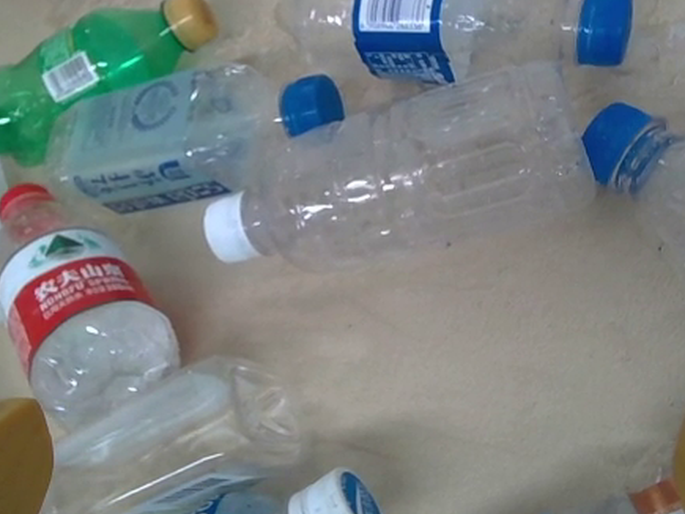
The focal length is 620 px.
**Taking error as where the robot ended minus where it should be, in image x increasing rightward: if it should be at the blue-labelled bottle at (455, 7) but ended at the green bottle at (79, 74), is the error positive or negative?**
negative

**To make space for a caption beside the red-labelled bottle at (79, 306), away from the blue-labelled bottle at (455, 7), should the image be padded on the left or right edge?**
left

**Reading the photo right to left like a line of Arabic text, do you come to the green bottle at (79, 74) before or after the photo's centre?**
after

**Measured horizontally, which side edge of the photo is a shorter distance from the red-labelled bottle at (79, 306): left or right?**
left

